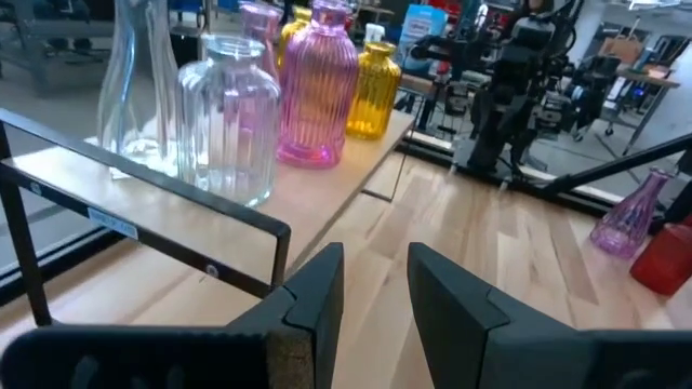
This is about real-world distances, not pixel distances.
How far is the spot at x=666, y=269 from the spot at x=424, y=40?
About 151.1 centimeters.
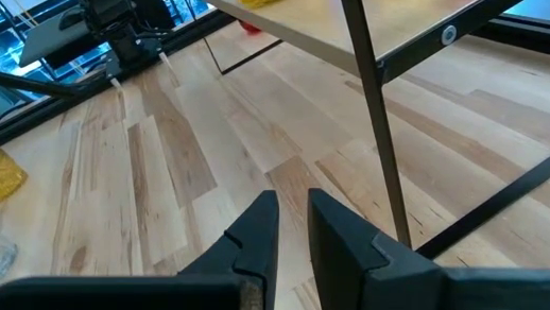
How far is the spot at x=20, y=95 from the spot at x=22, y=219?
About 177.9 centimeters.
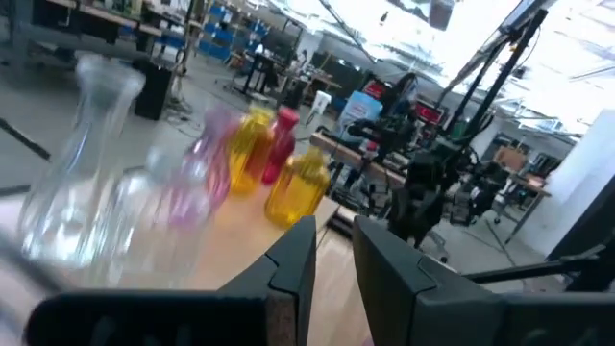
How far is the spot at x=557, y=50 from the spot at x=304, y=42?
About 391.0 centimeters.
